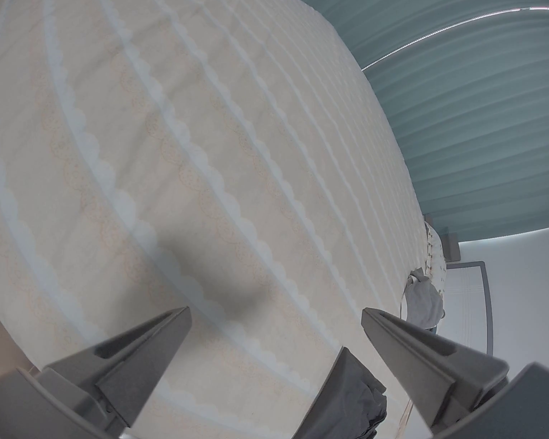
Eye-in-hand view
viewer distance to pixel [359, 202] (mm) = 367
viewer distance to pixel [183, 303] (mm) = 130
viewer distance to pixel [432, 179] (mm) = 1226
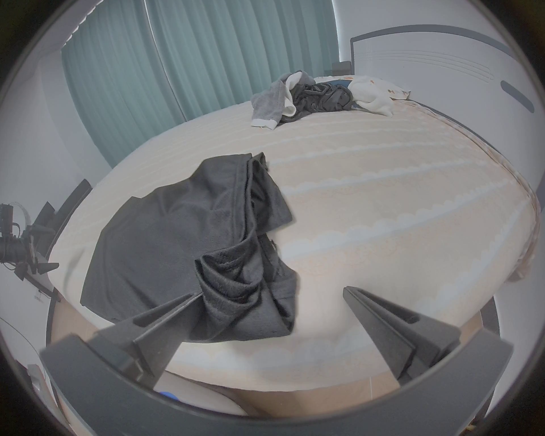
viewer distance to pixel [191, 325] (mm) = 68
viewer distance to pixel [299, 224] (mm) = 136
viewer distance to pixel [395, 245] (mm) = 101
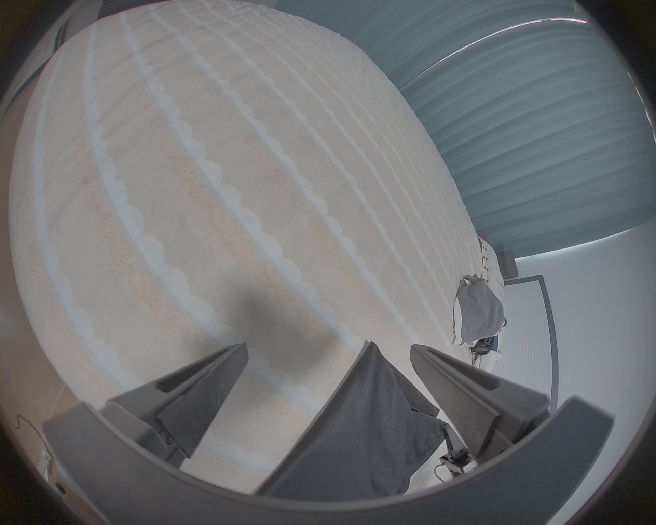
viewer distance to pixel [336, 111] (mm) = 257
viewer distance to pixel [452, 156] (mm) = 1055
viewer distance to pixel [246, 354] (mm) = 90
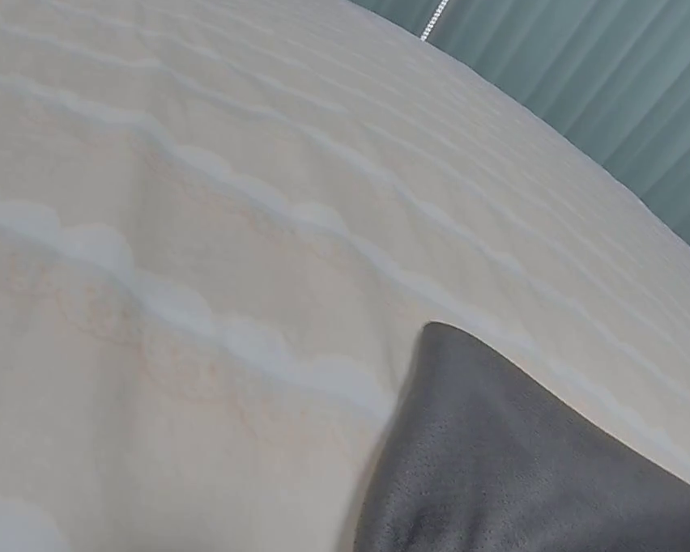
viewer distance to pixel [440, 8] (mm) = 1334
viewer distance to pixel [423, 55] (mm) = 811
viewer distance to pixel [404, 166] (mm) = 277
